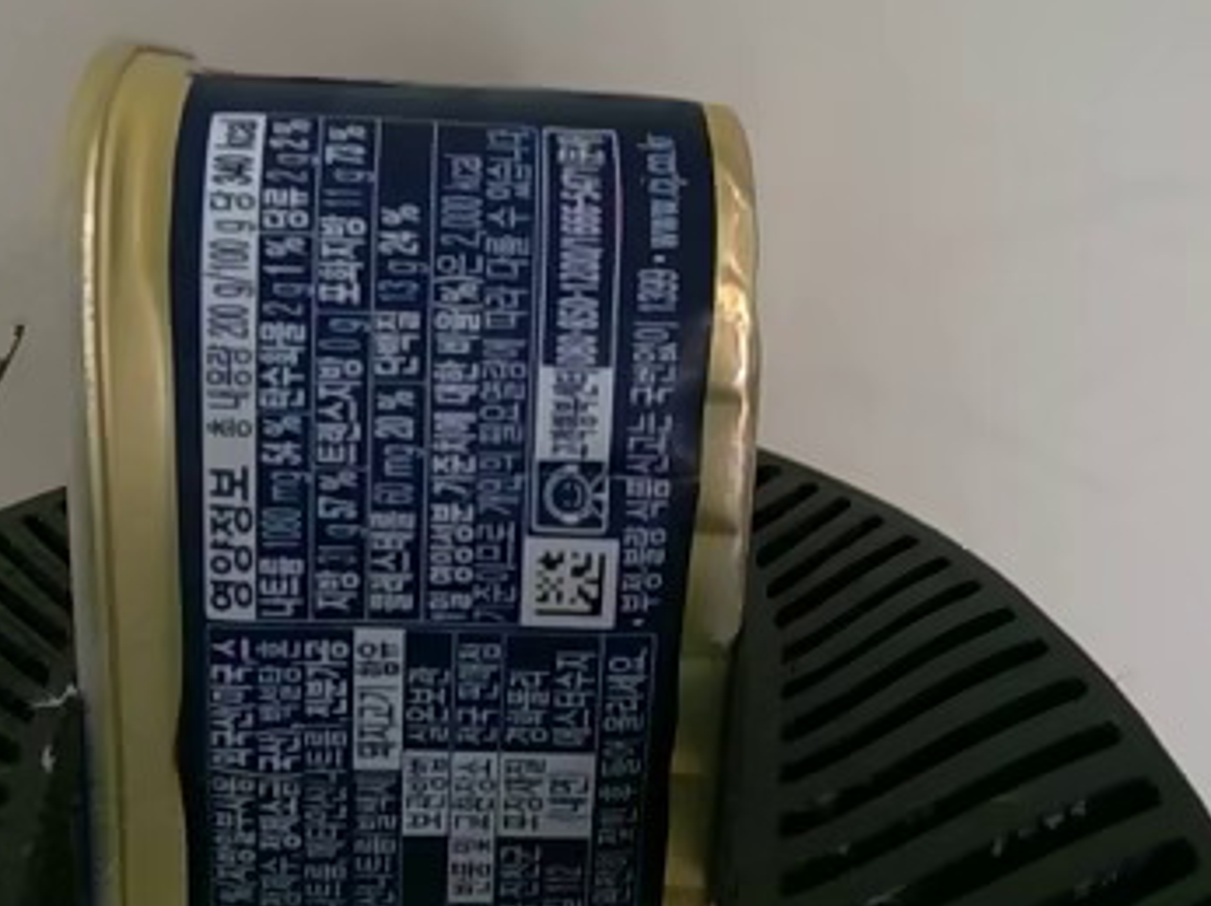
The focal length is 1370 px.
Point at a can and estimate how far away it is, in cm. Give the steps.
Pixel: (446, 599)
Edge pixels: (78, 603), (740, 603)
Size in pixels = 740 - 78 = 662 px
Actual size ≈ 4.8 cm
Depth = focal length · actual size / size in pixels = 1370 · 4.8 / 662 = 9.9 cm
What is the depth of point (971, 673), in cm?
10.0
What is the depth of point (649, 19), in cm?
18.4
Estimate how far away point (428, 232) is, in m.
0.095
